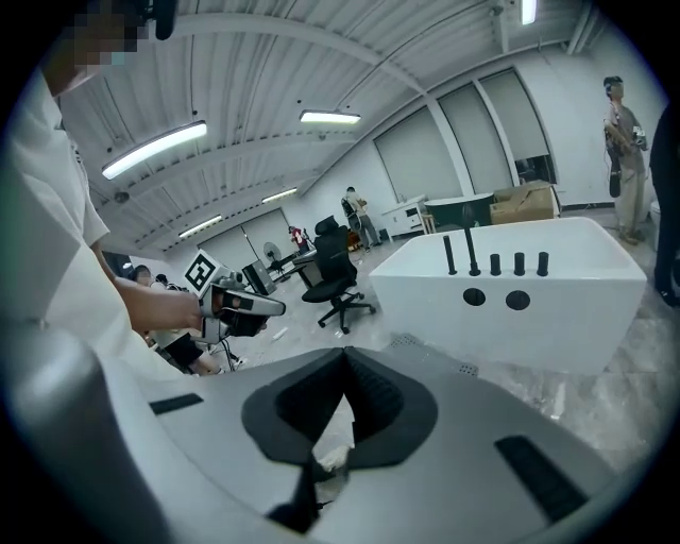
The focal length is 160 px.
Question: the point at x=401, y=303 vs the point at x=475, y=268, which is further away
Answer: The point at x=401, y=303.

Question: does the point at x=296, y=238 exceed 1200 centimetres in distance from the camera
Return a boolean.
Answer: False

Question: From where this photo was taken, how far away is the point at x=345, y=129, in centimetres? Say it as you would aloud.
Answer: Two hundred ninety-five centimetres.

